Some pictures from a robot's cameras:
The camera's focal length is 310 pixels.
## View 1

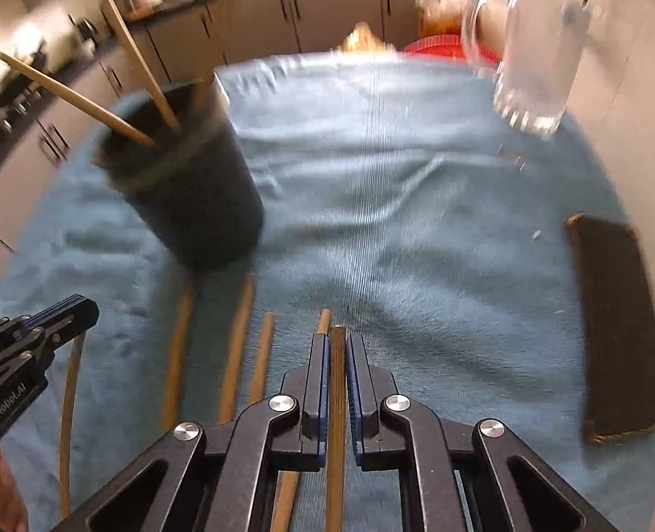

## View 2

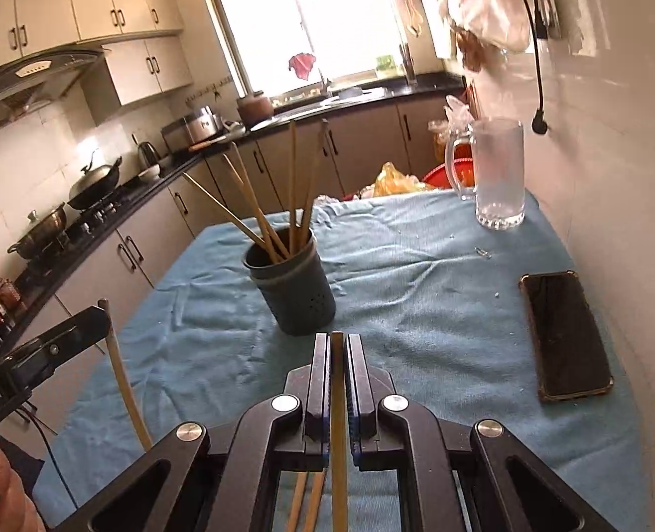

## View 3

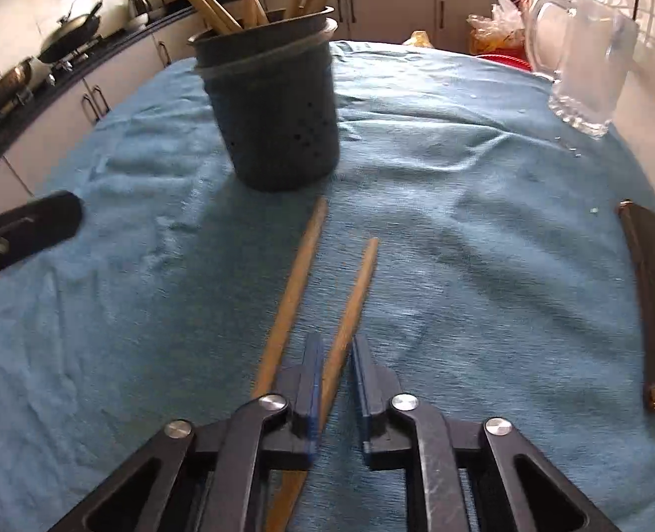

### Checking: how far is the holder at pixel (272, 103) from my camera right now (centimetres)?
roughly 13.6cm

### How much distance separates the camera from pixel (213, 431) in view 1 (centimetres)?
roughly 6.8cm

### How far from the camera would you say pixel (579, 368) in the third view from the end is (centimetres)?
roughly 12.9cm

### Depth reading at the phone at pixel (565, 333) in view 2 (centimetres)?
roughly 23.0cm

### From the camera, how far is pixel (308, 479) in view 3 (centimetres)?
roughly 10.0cm

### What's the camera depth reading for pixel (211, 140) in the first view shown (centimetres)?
roughly 13.3cm

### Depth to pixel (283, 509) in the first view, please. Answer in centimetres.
roughly 11.8cm

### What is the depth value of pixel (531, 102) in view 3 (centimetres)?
roughly 24.2cm

